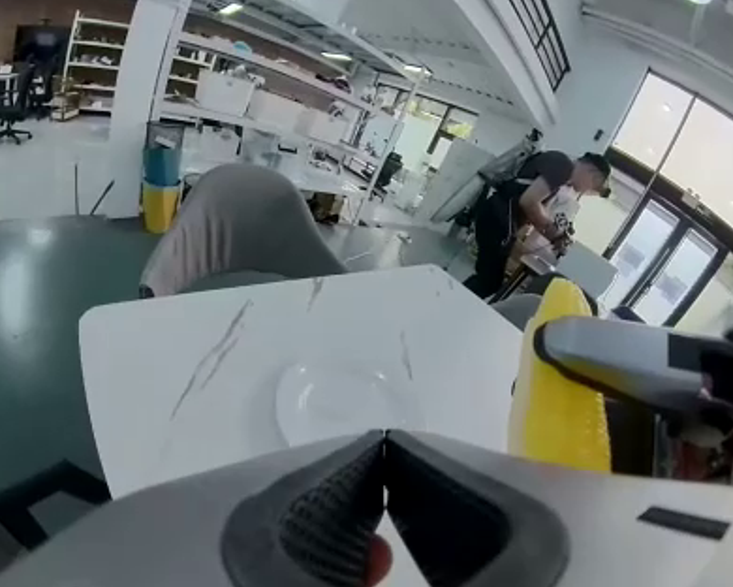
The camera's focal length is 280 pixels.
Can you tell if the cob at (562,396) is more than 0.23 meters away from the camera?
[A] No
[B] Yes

A

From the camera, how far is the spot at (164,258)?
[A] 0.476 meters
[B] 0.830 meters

A

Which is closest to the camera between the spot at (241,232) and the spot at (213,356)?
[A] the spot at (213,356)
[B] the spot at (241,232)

A

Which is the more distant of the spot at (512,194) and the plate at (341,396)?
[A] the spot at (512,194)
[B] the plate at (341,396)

A

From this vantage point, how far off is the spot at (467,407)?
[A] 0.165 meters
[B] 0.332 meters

B

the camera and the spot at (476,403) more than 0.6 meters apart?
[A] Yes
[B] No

B

